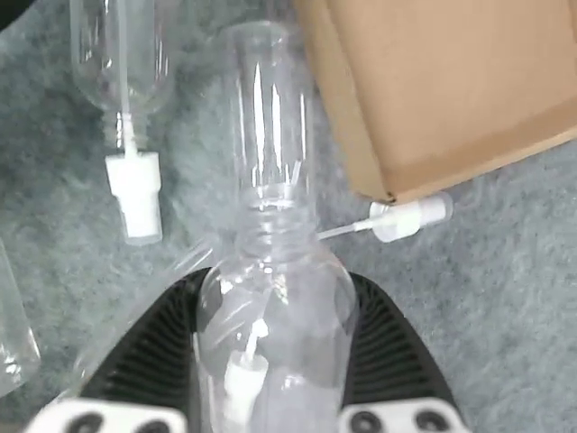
In camera coordinates, the spot at pixel [405, 385] has a depth of 0.09 m.
Of the spot at pixel [208, 102] and the spot at pixel [376, 350], the one sitting further away is the spot at pixel [208, 102].
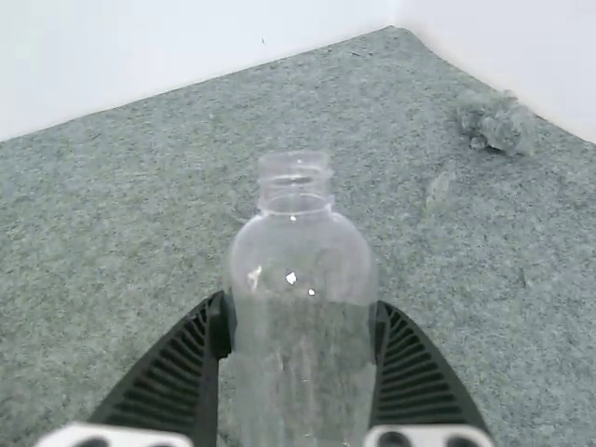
In camera coordinates, the spot at pixel [549, 90] has a depth of 0.38 m.
Of the spot at pixel [305, 59] and the spot at pixel [565, 81], the one sitting further away is the spot at pixel [305, 59].
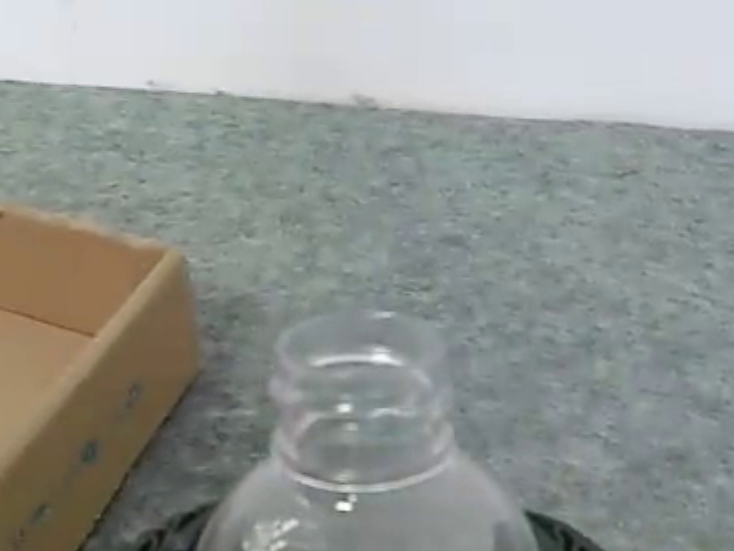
In camera coordinates, the spot at pixel [704, 161] has a depth of 0.39 m.
Of the spot at pixel [204, 381] and the spot at pixel [21, 77], the one sitting further away is the spot at pixel [21, 77].
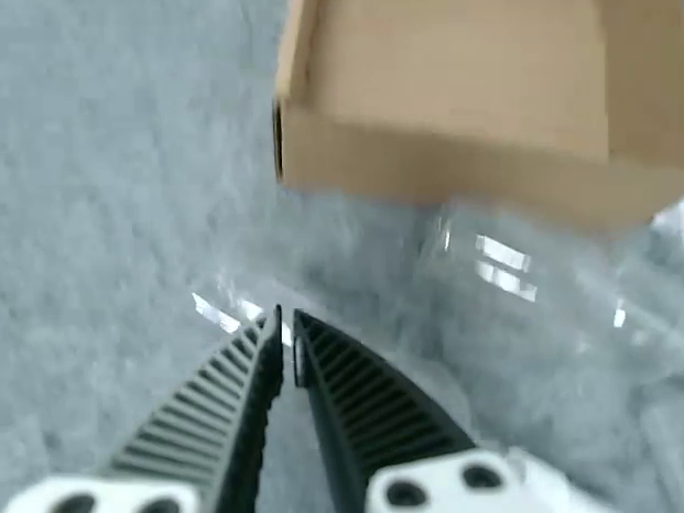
In camera coordinates, the box at pixel [433, 166] has a depth of 0.18 m.
Of the spot at pixel [616, 89] and the spot at pixel [286, 55], the one sitting further away is the spot at pixel [616, 89].
